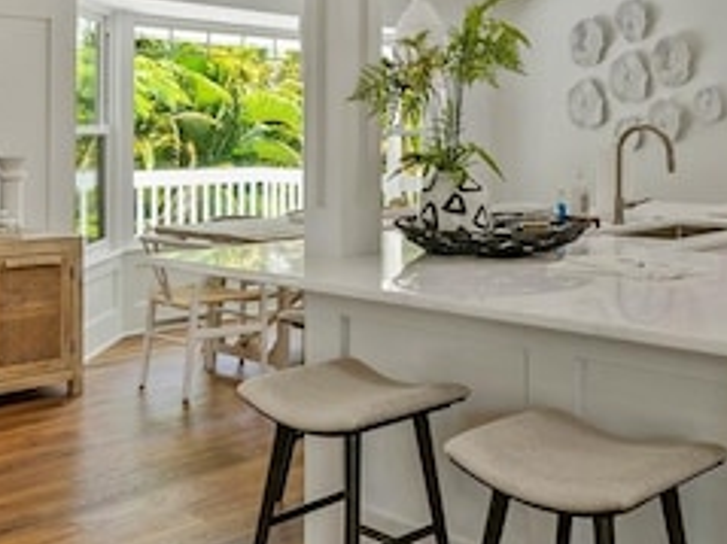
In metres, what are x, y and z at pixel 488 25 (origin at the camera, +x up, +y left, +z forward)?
(0.69, -0.35, 2.72)

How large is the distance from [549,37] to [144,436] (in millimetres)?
4301

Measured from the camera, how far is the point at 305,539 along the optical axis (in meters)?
3.12

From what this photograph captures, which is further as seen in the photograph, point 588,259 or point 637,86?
point 637,86

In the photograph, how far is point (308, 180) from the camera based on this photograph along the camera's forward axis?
2923 mm

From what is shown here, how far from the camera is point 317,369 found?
2.57 meters

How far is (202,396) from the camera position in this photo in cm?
490

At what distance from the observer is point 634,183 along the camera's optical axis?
6777 mm

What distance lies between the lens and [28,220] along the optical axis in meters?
5.36

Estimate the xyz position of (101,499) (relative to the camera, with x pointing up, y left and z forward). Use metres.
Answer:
(-0.73, 0.84, 3.64)

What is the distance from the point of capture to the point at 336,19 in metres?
2.80

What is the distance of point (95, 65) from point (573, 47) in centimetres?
322

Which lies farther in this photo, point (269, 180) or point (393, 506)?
point (269, 180)

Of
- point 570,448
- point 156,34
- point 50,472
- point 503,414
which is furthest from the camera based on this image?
point 156,34

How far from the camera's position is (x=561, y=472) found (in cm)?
186

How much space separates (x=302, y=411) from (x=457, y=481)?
23.7 inches

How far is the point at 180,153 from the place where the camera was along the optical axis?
674cm

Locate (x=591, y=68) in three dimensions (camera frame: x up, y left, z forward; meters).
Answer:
(1.46, -1.64, 6.88)

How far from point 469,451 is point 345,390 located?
48cm

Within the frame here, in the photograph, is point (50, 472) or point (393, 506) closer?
point (393, 506)

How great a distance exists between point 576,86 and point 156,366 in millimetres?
3453

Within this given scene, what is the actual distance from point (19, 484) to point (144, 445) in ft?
1.65

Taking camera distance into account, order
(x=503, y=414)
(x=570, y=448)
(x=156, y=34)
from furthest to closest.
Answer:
(x=156, y=34), (x=503, y=414), (x=570, y=448)
